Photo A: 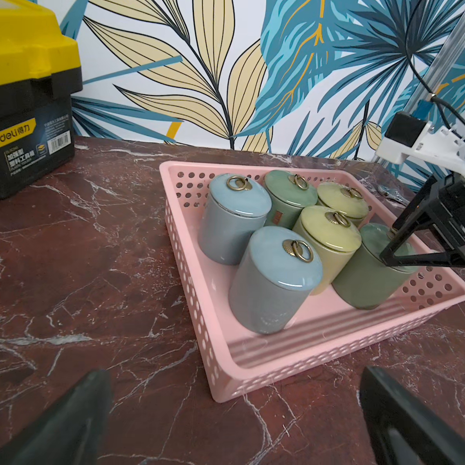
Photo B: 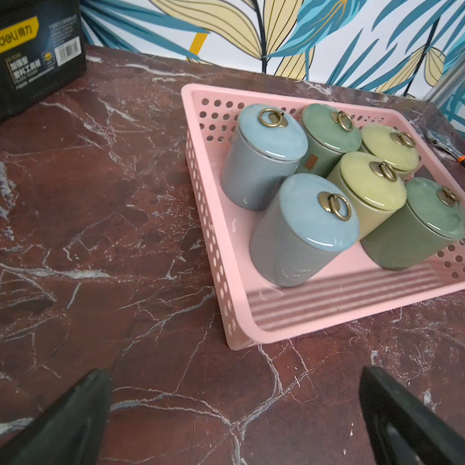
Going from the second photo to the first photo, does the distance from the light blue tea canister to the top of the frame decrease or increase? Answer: increase
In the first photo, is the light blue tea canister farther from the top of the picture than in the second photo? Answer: yes
